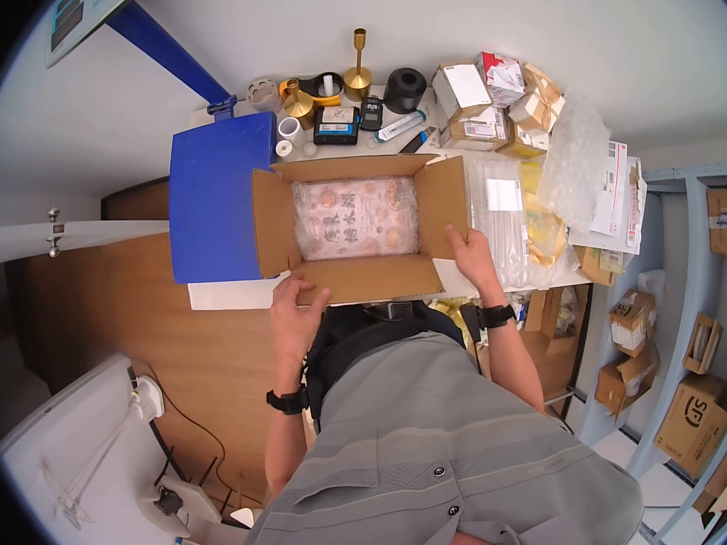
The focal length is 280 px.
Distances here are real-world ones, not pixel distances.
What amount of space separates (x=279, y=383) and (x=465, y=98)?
63.6cm

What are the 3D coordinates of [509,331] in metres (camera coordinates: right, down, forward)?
(0.236, 0.097, 0.405)

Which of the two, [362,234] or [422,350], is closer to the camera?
[422,350]

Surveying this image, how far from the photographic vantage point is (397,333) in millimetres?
467

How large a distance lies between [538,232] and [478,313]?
385 millimetres

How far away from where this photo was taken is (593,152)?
0.495 meters

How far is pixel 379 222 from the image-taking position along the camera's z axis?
2.174 feet

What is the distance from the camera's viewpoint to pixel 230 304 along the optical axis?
2.359 ft

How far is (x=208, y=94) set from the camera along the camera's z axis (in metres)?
0.511

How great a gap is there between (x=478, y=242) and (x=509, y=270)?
242 millimetres

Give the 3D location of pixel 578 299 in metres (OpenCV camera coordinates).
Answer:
(1.310, 0.173, 1.337)

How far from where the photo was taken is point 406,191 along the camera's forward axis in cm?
64.7

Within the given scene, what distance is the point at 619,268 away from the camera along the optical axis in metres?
0.538

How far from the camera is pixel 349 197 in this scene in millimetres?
653

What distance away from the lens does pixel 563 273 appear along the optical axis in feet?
2.173

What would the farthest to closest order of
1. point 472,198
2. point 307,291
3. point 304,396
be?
point 472,198, point 307,291, point 304,396

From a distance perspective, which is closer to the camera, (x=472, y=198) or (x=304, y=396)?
(x=304, y=396)

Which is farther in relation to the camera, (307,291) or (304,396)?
(307,291)

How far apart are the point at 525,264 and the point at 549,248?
0.389ft

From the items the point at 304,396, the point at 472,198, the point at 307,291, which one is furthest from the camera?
the point at 472,198

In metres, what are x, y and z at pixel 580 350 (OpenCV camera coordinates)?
(1.502, 0.558, 1.466)

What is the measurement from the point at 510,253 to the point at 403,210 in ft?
0.927

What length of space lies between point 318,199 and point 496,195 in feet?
1.389
